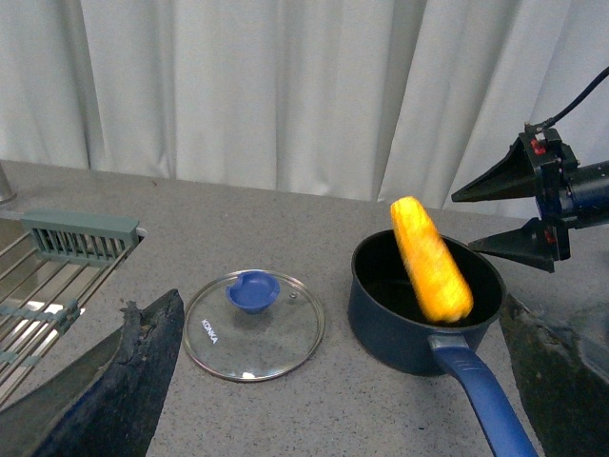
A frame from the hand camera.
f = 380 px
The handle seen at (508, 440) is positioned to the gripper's right.
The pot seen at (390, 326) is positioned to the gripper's right.
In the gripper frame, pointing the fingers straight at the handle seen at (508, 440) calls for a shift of 125 mm right and 174 mm down.
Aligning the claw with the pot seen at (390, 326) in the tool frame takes 77 mm right and 202 mm down.
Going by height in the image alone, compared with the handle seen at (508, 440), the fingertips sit higher.
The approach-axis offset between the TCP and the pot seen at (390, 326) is 204 mm.
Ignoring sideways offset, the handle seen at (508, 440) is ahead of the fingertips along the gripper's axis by 68 mm.
